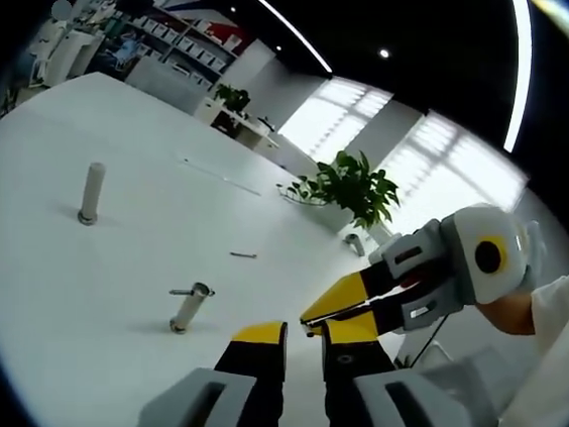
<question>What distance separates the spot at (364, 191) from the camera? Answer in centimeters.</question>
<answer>That's 86.4 centimeters.</answer>
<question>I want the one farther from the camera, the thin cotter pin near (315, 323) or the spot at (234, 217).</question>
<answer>The spot at (234, 217) is farther.</answer>
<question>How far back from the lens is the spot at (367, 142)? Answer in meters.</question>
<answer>It's 2.803 meters away.</answer>
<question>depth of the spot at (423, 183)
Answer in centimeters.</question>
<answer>Estimated at 218.4 centimeters.</answer>
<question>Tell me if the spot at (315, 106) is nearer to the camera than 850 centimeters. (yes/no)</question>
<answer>yes</answer>
